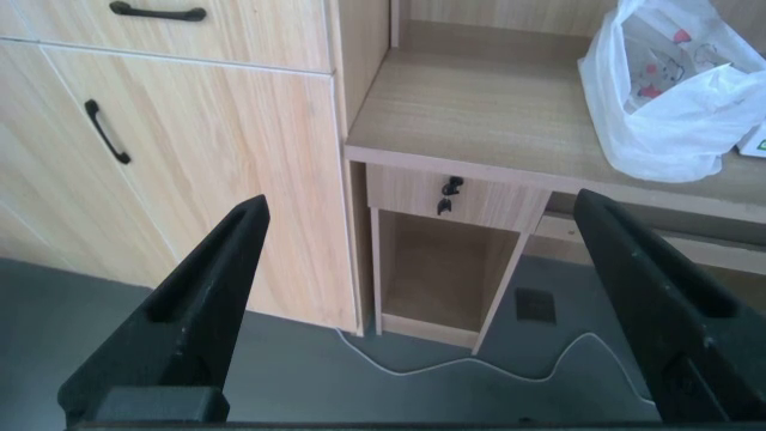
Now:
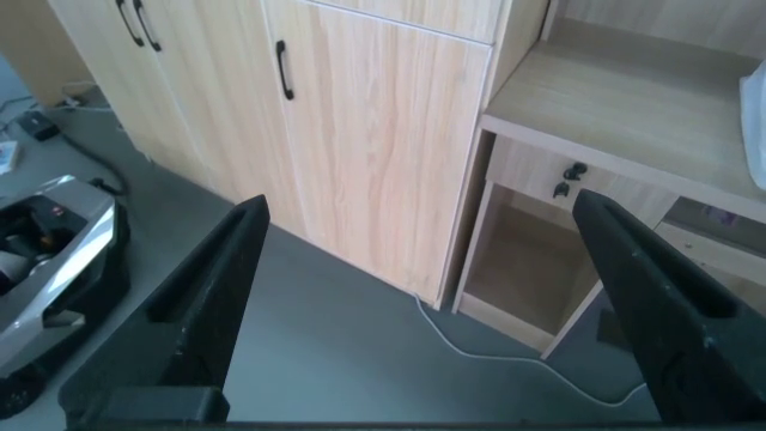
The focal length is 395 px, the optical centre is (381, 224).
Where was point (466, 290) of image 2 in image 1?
[384, 311]
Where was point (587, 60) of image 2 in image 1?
[440, 62]
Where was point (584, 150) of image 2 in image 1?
[454, 164]
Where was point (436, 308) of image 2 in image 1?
[359, 334]
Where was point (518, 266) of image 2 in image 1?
[430, 270]
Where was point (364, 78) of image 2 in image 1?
[204, 127]
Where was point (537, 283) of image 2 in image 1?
[451, 282]
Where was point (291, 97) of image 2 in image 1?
[127, 160]
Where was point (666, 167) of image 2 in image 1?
[533, 165]
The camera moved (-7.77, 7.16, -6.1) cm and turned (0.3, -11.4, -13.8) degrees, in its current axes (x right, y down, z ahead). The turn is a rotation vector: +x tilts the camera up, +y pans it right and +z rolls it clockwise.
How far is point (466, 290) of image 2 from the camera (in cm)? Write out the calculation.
In image 1: (384, 311)
Lens distortion: small
With the camera's turn undone = (384, 311) rotated by (-0.3, 11.4, 13.8) degrees = (441, 322)
Shift in y = 322 - 290 = 32 px
Pixels from centre = 322 - 224 = 98 px
Depth = (focal length * move down - pixels from centre * move ahead) / shift = (395 * 7.16 - 98 * (-6.1)) / 32 = (2828.2 - (-597.8)) / 32 = 3426 / 32 = 107.1 cm
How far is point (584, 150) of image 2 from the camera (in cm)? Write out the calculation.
In image 1: (454, 164)
Lens distortion: small
With the camera's turn undone = (454, 164) rotated by (-0.3, 11.4, 13.8) degrees = (552, 193)
Shift in y = 193 - 150 = 43 px
Pixels from centre = 193 - 224 = -31 px
Depth = (focal length * move down - pixels from centre * move ahead) / shift = (395 * 7.16 - (-31) * (-6.1)) / 43 = (2828.2 - 189.1) / 43 = 2639.1 / 43 = 61.4 cm
